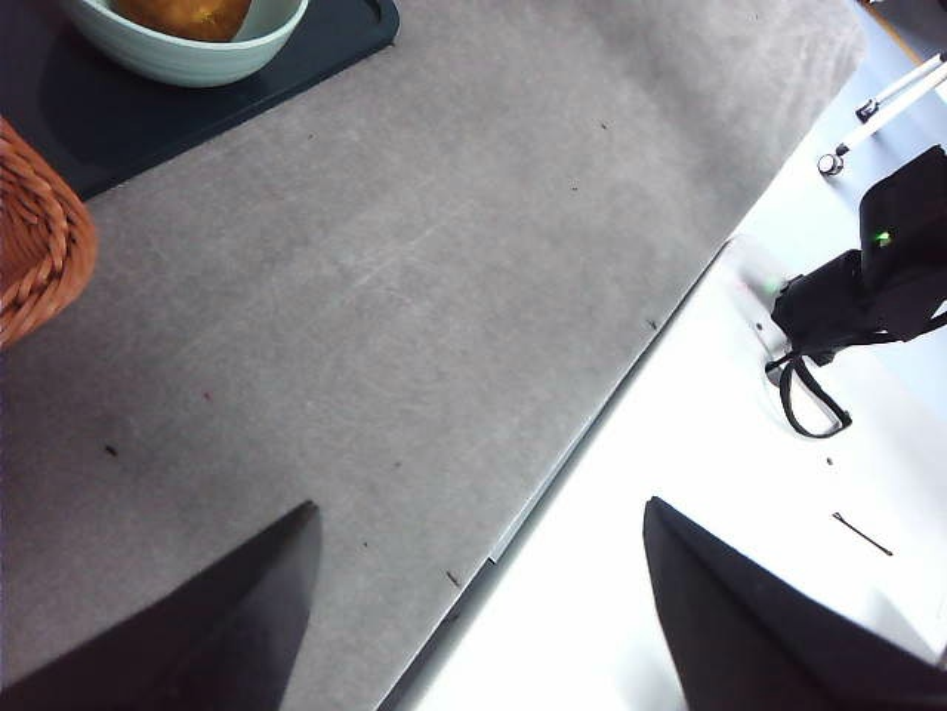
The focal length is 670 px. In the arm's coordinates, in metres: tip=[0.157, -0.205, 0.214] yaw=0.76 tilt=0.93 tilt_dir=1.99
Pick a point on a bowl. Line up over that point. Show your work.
Bowl: pixel (156, 55)
Going straight down, the gripper lands at: (299, 635)
Offset right in the image: about -0.102 m
Offset up in the image: about 0.232 m
Image right, in the arm's axes = (cos(yaw), sin(yaw)) = (cos(0.76), sin(0.76)) = (0.725, 0.689)
Image up, in the arm's axes = (-sin(yaw), cos(yaw)) = (-0.689, 0.725)
Move = offset right * image right + offset up * image up = -0.102 * (0.725, 0.689) + 0.232 * (-0.689, 0.725) = (-0.234, 0.098) m
New position = tip + move = (0.157, -0.205) + (-0.234, 0.098) = (-0.077, -0.107) m
Length of the move = sqrt((-0.234)^2 + 0.098^2) = 0.254 m
Lined up already (within 0.02 m)? 0.254 >= 0.02, so no
